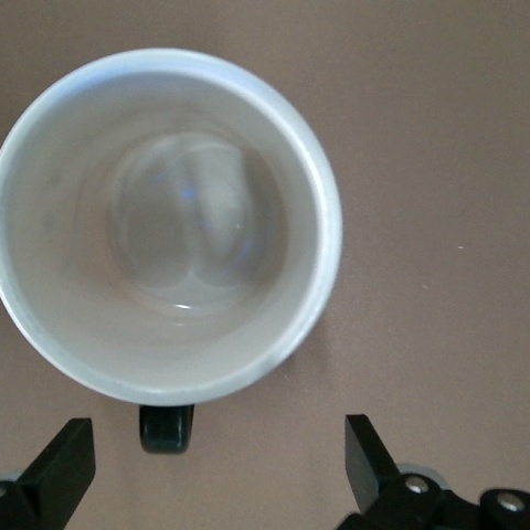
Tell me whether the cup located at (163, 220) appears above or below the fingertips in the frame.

above

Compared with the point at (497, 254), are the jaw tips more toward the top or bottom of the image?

bottom

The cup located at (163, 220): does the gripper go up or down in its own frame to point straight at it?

up

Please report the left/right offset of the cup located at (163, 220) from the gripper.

2.8 centimeters to the left

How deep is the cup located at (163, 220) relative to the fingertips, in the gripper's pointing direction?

4.3 centimeters

